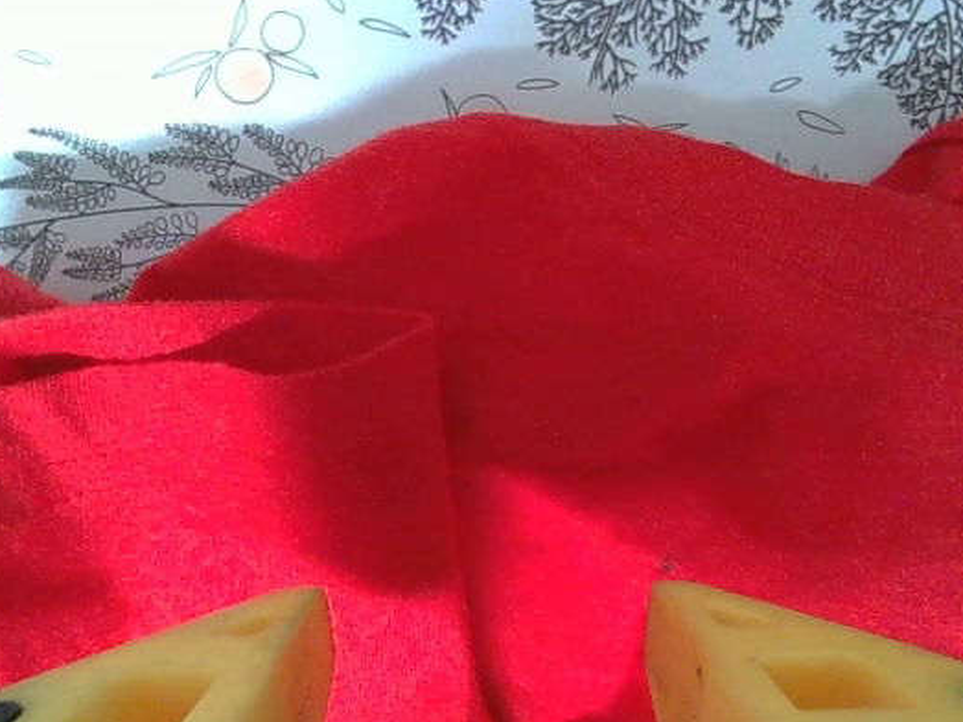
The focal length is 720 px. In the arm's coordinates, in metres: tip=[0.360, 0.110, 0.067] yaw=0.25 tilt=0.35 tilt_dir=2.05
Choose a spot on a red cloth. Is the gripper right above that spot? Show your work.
Red cloth: at (509, 372)
Spot straight below the gripper: (499, 545)
Gap right in the picture ~ 0.001 m
Gap up in the picture ~ 0.029 m
Picture right, in the arm's axes = (cos(yaw), sin(yaw)) = (cos(0.25), sin(0.25)) = (0.969, 0.247)
Picture up, in the arm's axes = (-sin(yaw), cos(yaw)) = (-0.247, 0.969)
Move = gap right * picture right + gap up * picture up = 0.001 * (0.969, 0.247) + 0.029 * (-0.247, 0.969) = (-0.006, 0.028) m
Target = tip + move = (0.360, 0.110) + (-0.006, 0.028) = (0.354, 0.138) m
Length of the move = sqrt((-0.006)**2 + 0.028**2) = 0.029 m
Lined up (within 0.02 m)? 0.029 >= 0.02, so no
